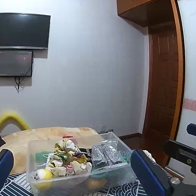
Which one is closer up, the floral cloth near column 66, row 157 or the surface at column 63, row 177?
the surface at column 63, row 177
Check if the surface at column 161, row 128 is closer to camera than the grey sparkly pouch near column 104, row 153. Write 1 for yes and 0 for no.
0
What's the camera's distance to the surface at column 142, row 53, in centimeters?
233.2cm
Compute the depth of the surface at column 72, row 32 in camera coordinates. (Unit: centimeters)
163.1cm
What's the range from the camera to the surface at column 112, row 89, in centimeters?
205.7cm
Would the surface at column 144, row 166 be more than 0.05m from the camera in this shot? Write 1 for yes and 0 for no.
1
